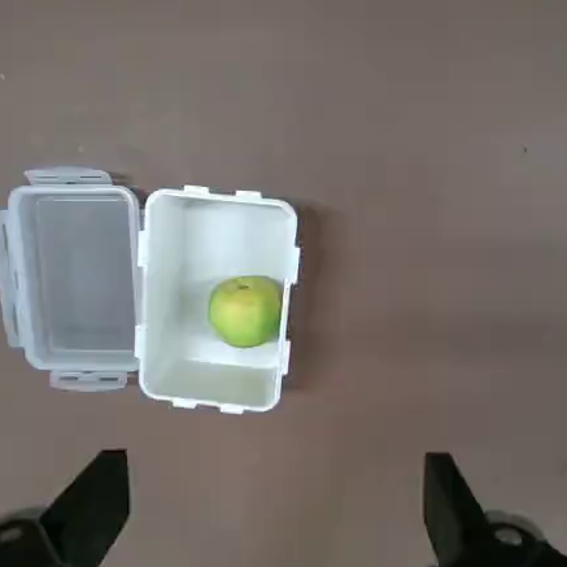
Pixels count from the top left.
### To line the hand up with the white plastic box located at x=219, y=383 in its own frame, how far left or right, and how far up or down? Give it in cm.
left by 9.7 centimetres and down by 10.2 centimetres

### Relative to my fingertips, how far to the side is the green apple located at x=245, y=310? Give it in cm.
left by 5.7 centimetres

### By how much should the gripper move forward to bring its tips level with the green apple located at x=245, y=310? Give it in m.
0.347 metres

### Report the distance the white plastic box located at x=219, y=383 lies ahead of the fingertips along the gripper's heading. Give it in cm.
41.1 centimetres

